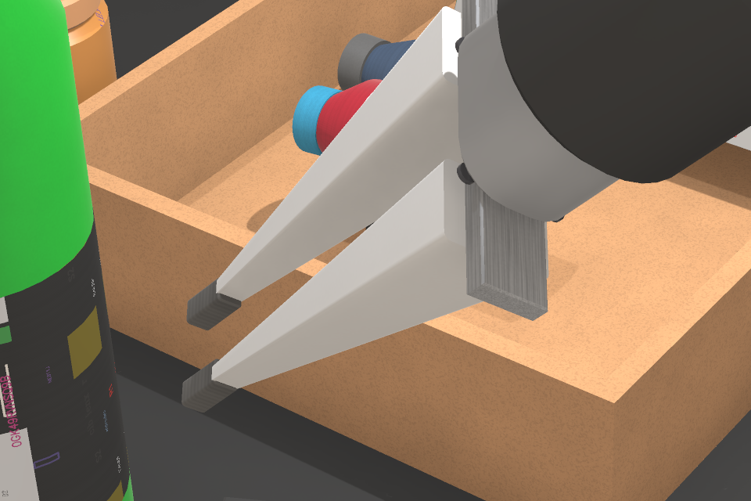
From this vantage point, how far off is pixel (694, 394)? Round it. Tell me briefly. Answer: Approximately 87 centimetres.
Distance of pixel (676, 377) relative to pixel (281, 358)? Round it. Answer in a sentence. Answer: It comes to 32 centimetres.
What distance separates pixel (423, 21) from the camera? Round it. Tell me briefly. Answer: Roughly 118 centimetres.
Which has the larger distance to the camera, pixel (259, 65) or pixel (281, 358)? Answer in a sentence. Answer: The more distant is pixel (259, 65).
